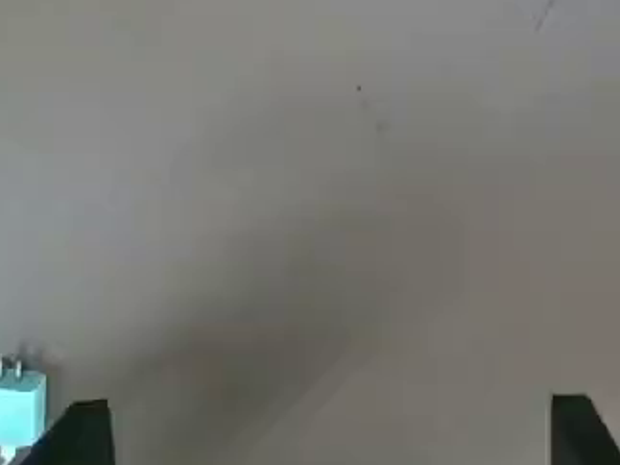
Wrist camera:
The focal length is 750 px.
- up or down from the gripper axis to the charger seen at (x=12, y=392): Down
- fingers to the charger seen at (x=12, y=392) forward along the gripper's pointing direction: 32 cm
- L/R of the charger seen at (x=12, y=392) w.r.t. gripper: Left
